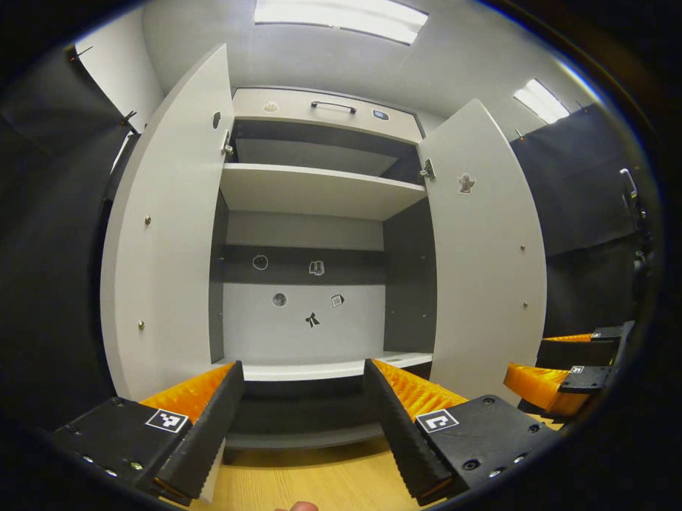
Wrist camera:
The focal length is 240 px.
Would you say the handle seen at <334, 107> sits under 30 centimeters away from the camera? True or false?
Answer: false
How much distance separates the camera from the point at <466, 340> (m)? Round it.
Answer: Maybe 0.32 meters.
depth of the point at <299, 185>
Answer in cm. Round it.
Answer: That's 43 centimeters.
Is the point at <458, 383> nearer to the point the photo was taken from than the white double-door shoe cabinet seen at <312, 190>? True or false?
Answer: true
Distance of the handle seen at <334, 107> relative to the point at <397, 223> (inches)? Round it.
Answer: ~13 inches
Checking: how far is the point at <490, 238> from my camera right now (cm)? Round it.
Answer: About 29 centimeters from the camera.
